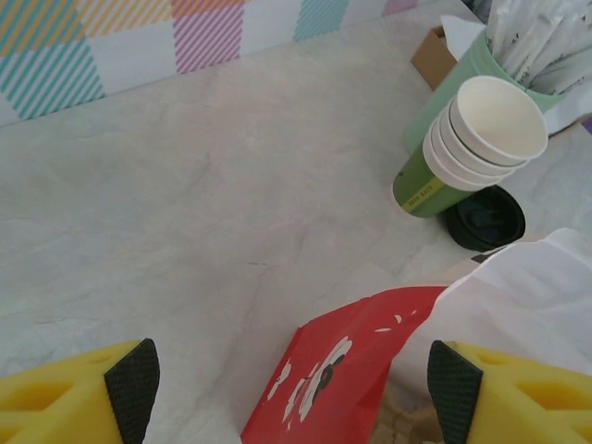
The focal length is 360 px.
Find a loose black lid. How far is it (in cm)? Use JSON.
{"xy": [486, 217], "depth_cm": 43.6}
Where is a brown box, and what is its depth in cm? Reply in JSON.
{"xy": [432, 55], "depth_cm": 52.2}
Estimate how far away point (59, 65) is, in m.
0.35
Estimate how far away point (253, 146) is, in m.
0.43
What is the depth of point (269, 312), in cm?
35.6
